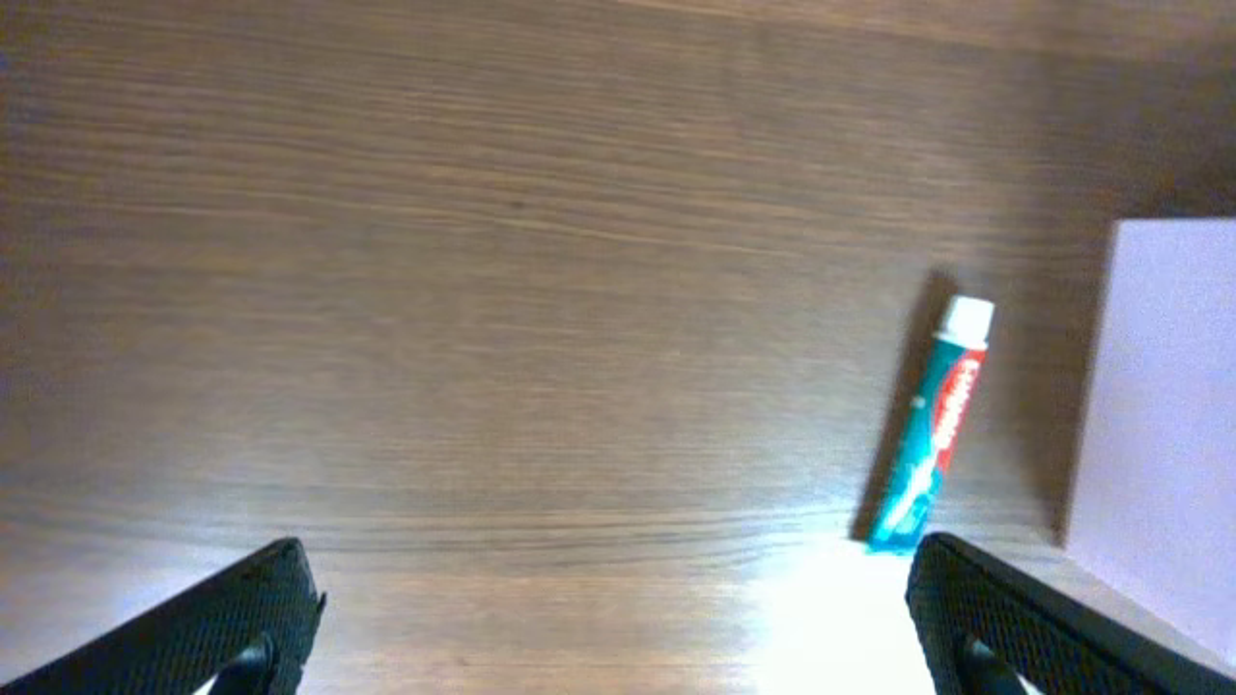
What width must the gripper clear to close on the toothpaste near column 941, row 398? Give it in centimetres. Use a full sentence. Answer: Side to side, the width of the toothpaste near column 941, row 398 is about 2.3 centimetres.
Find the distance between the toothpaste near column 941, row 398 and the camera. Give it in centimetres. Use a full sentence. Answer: From the viewpoint of this photo, the toothpaste near column 941, row 398 is 31.2 centimetres away.
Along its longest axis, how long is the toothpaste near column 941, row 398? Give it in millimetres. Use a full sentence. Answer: At full length, the toothpaste near column 941, row 398 measures close to 140 millimetres.
